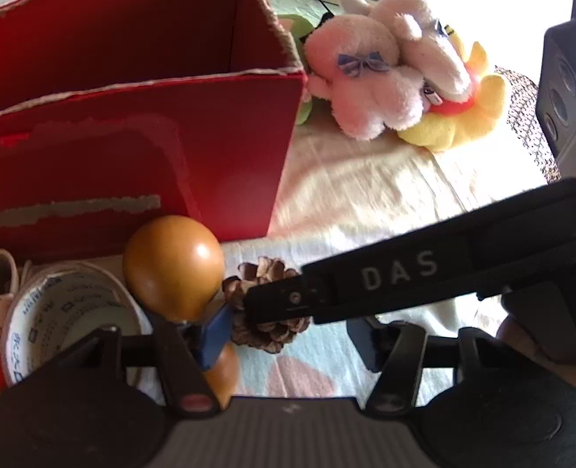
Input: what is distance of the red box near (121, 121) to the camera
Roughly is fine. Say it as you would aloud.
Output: ten centimetres
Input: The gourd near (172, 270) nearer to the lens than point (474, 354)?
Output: no
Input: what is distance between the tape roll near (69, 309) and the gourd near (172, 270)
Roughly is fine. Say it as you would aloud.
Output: eight centimetres
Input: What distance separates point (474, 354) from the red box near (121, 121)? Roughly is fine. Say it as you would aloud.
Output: thirteen centimetres
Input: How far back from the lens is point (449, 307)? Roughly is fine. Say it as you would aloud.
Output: twenty centimetres
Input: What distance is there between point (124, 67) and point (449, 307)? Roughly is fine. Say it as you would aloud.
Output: thirty-two centimetres
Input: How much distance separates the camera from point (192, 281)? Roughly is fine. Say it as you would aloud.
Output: fifteen centimetres
